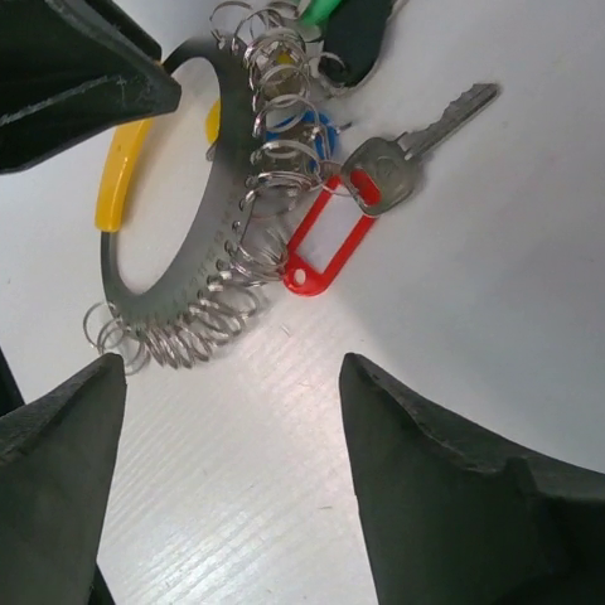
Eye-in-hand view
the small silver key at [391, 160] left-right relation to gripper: Right
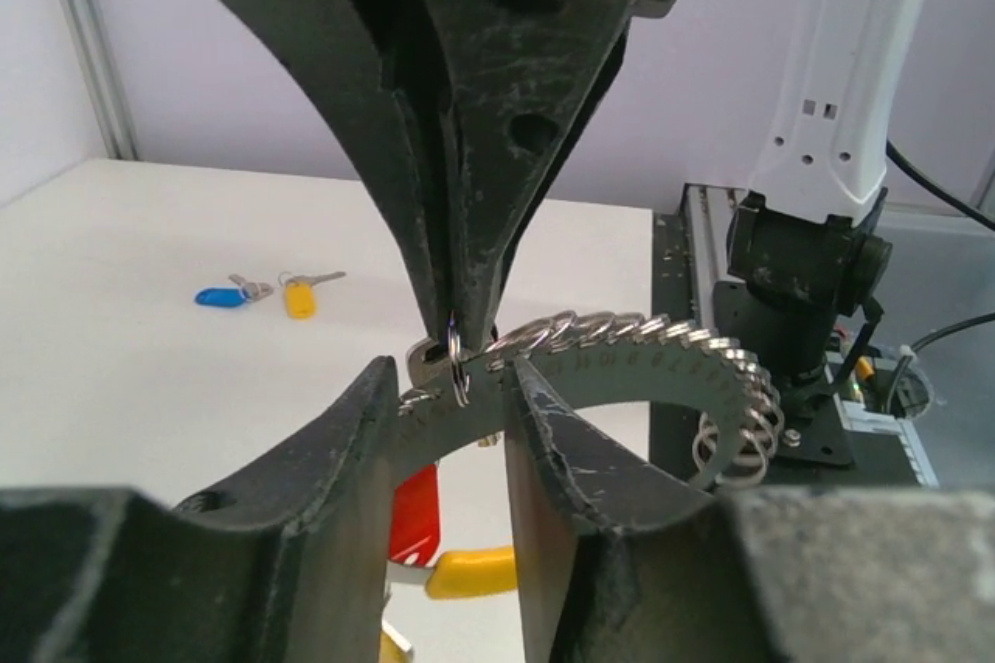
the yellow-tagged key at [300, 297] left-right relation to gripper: Left
